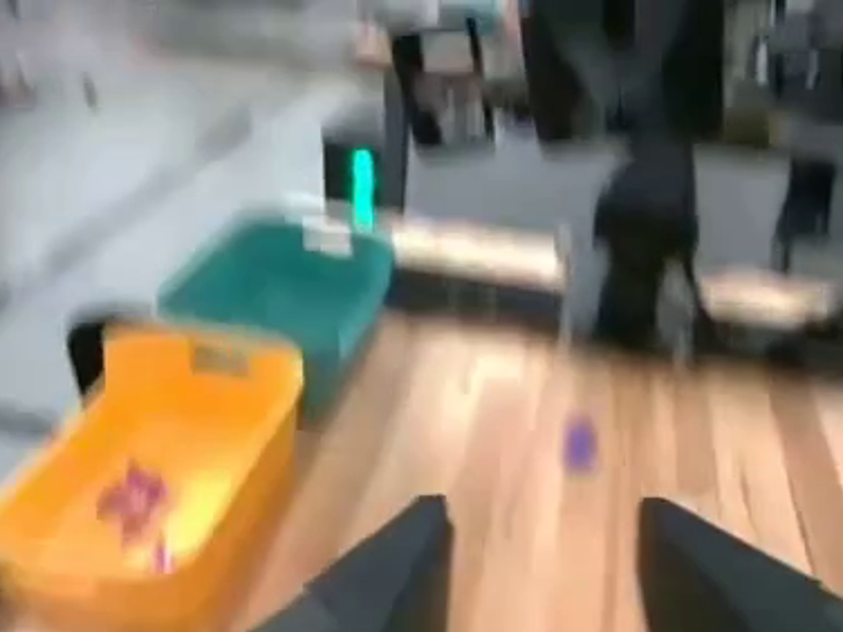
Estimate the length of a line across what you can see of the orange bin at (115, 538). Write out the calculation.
Actual span ≈ 21.6 cm
Edge pixels: (21, 604), (297, 353)
Span in the image = √((297 − 21)² + (604 − 353)²) = 373 px
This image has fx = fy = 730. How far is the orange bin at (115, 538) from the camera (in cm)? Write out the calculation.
Depth = focal length × actual span ÷ span in the image = 730 × 21.6 ÷ 373 = 42.3 cm
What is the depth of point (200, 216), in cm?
263.0
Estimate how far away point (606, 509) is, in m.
0.521
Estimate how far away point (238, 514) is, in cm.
42.2
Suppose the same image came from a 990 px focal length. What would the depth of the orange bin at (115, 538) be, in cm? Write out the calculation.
Depth = focal length × actual span ÷ span in the image = 990 × 21.6 ÷ 373 = 57.3 cm
